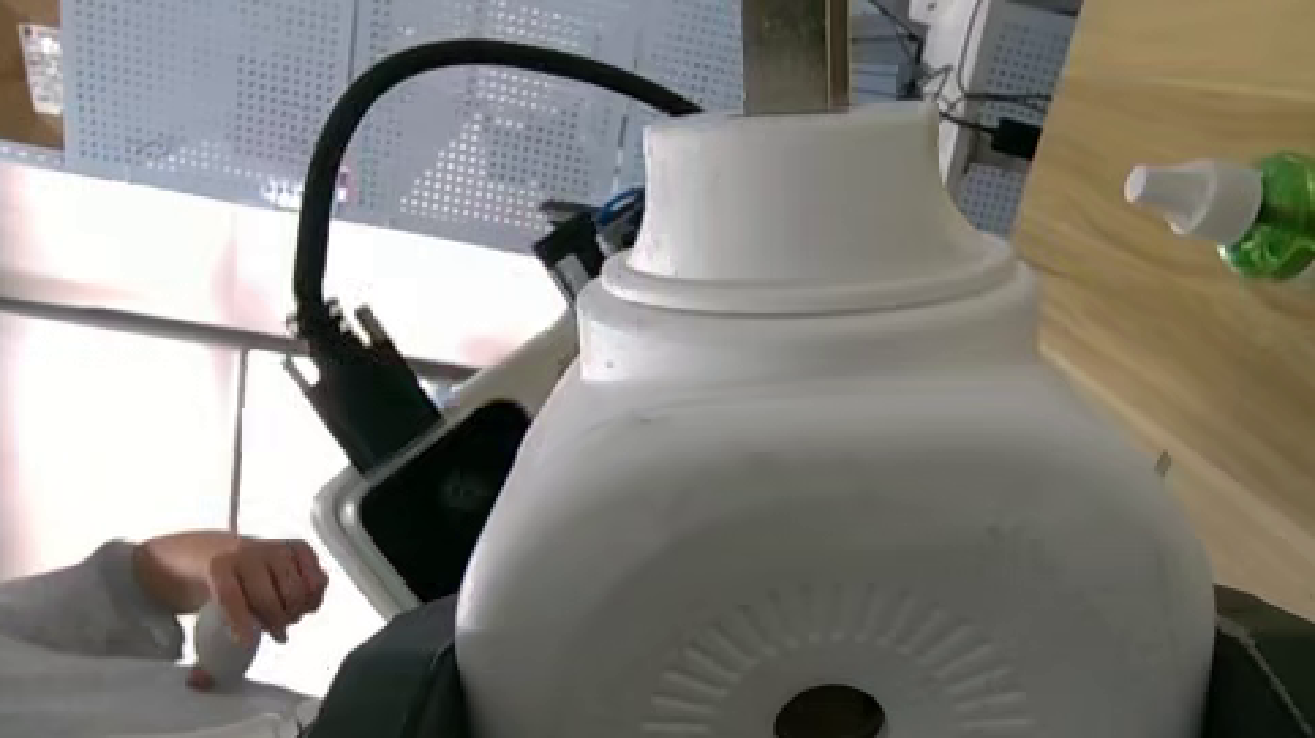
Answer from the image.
how long is the thing, the white cap
(Unit: inches)
approx. 1.7 inches

Next, the distance between the bottle @ x=1286, y=216 and the white cap @ x=1207, y=197. (Unit: inches)
approx. 1.2 inches

how wide is the white cap, more than 2 inches? Yes or no?
no

